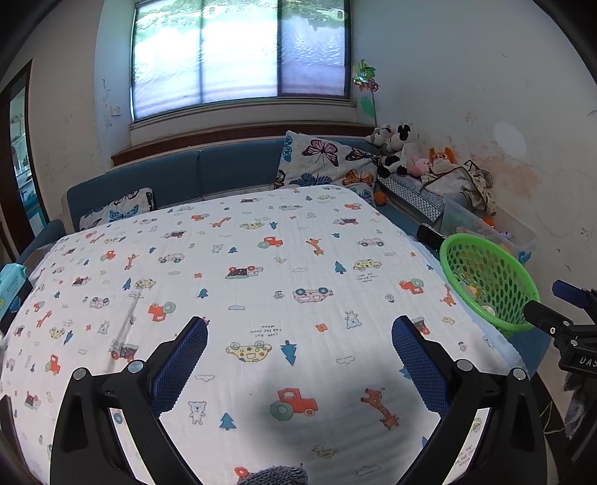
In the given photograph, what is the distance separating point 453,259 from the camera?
1.451 feet

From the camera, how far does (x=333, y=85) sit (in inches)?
67.77

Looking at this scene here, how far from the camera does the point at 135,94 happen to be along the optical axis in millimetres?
1280

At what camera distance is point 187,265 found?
1.171ft

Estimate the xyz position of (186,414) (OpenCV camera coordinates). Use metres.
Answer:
(-0.110, 0.159, 0.167)

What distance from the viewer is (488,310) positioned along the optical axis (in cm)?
39.0

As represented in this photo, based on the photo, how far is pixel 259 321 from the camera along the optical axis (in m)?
0.270

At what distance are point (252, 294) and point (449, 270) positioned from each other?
1.061 ft

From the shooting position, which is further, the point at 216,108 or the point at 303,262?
the point at 216,108

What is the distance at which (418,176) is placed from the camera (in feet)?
3.670

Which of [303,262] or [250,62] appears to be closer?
[303,262]

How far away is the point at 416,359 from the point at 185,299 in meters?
0.302

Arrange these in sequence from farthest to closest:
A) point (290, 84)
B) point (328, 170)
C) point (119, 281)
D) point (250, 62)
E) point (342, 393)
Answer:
point (290, 84) → point (250, 62) → point (328, 170) → point (119, 281) → point (342, 393)

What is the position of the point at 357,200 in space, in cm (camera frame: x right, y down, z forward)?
(15.4, -13.7, 57.0)

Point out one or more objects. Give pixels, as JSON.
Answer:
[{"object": "blue wipes pack", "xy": [11, 284]}]

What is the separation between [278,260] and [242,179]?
1017 mm

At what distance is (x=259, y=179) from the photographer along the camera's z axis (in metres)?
1.260

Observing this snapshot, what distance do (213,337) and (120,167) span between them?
4.724 ft
